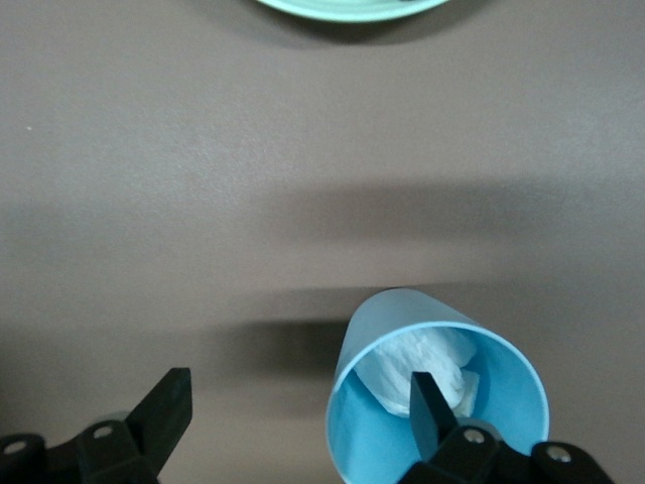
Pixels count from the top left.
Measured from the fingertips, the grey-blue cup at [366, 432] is 3 cm away.
